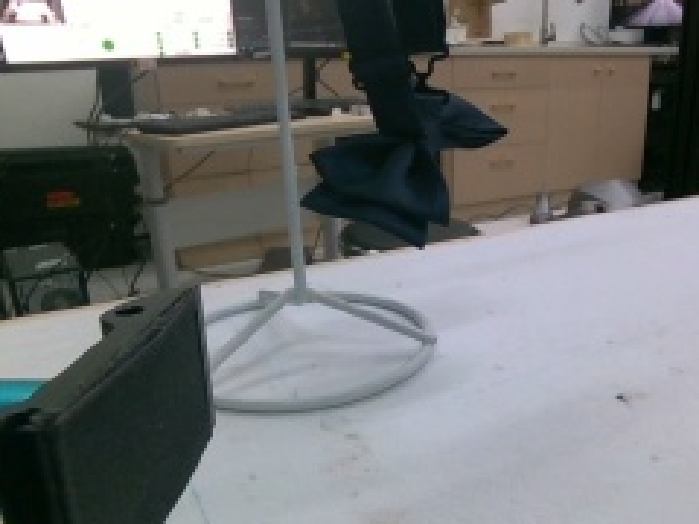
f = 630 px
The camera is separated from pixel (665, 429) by 0.23 m.
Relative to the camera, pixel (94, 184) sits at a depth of 2.60 m.
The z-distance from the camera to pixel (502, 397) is 0.26 m.
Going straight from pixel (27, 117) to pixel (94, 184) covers 0.53 m.
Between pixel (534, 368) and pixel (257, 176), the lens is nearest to pixel (534, 368).
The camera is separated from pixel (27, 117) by 2.84 m.
